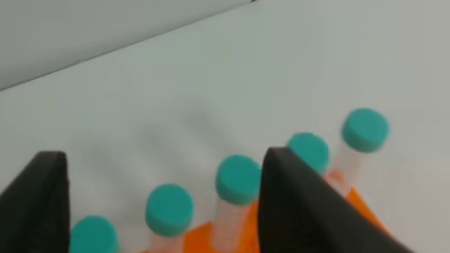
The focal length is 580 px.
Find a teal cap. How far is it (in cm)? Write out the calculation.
Position in the image: (169, 209)
Opposite edges: (169, 184), (169, 237)
Apparent span = 237 - 184 = 53 px
Physical span ≈ 2.2 cm
Distance from the camera = focal length × physical span / apparent span = 580 × 2.2 / 53 = 24.1 cm
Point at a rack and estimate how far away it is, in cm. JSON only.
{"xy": [198, 252], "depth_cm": 30.0}
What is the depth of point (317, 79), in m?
0.458
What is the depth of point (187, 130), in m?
0.417
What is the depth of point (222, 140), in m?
0.413
